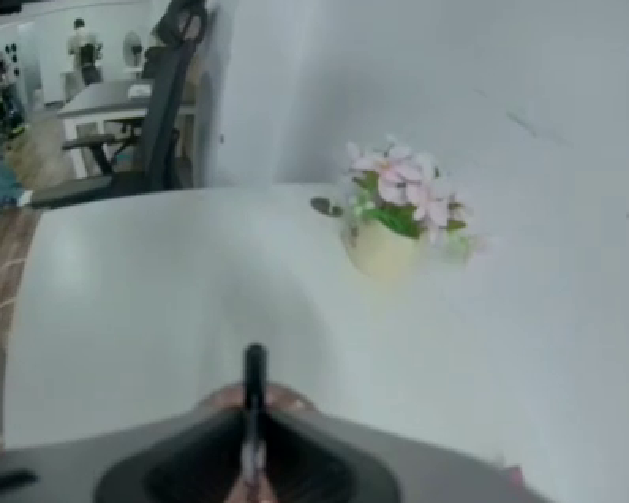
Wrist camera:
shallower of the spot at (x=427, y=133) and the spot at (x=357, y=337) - The spot at (x=357, y=337)
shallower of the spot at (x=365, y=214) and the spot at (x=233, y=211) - The spot at (x=365, y=214)
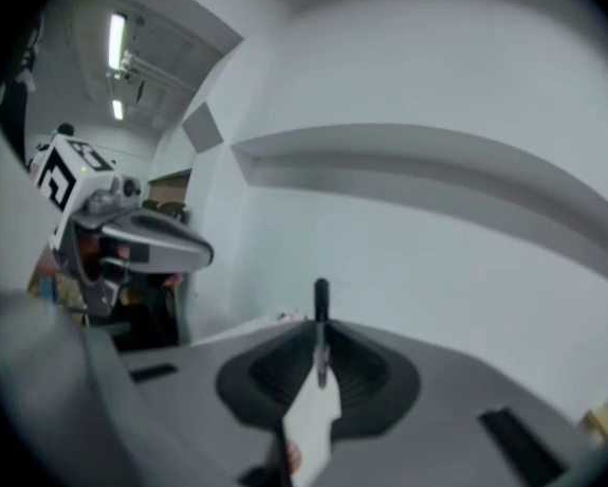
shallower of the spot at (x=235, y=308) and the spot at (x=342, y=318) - The spot at (x=342, y=318)
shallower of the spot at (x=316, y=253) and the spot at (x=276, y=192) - The spot at (x=316, y=253)
